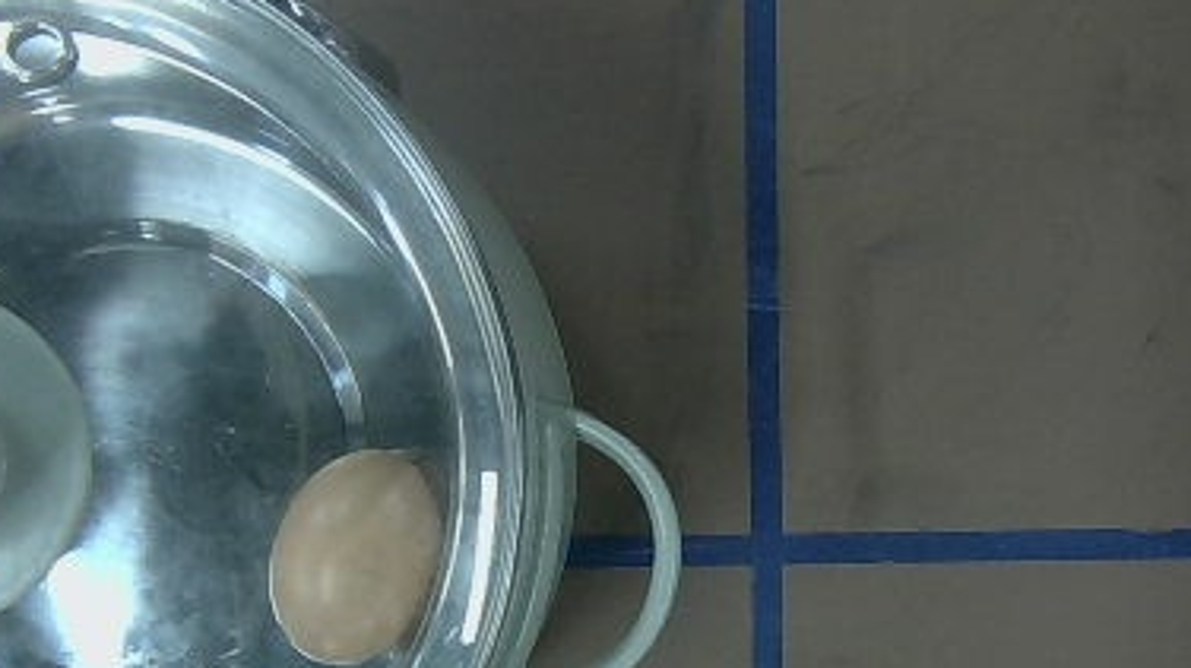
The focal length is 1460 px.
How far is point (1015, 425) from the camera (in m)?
0.465
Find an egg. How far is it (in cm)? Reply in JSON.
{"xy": [359, 533], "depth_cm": 37.0}
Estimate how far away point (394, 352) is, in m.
0.364
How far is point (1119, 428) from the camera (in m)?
0.466
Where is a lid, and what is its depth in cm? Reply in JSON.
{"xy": [77, 258], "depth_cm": 36.9}
